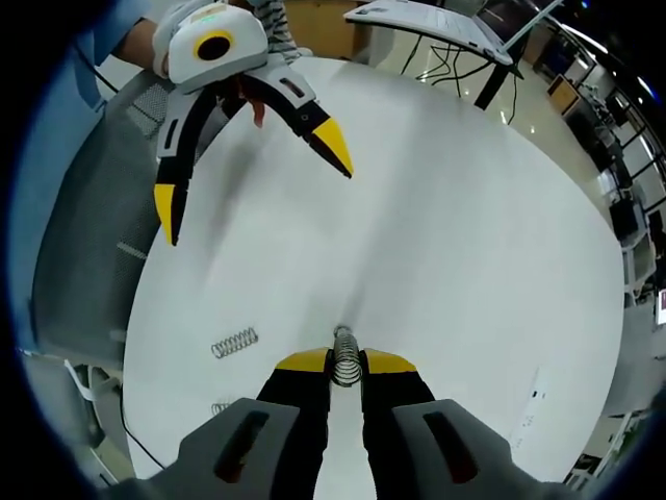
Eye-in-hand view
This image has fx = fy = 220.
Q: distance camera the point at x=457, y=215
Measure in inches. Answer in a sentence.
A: It's roughly 9.4in from the lens.
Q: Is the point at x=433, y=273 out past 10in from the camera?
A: no
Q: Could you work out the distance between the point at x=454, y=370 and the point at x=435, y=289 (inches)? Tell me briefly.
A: Around 3.7in, point to point.
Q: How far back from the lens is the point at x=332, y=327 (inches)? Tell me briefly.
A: Depth: 7.9in.
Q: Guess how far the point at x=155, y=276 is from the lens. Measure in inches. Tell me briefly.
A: Around 8.0in.
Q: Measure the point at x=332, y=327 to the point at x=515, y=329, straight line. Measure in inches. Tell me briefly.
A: Roughly 9.1in.
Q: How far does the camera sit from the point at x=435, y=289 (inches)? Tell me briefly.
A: Roughly 8.5in from the viewpoint.
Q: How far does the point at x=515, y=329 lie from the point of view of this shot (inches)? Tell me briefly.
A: Depth: 8.1in.
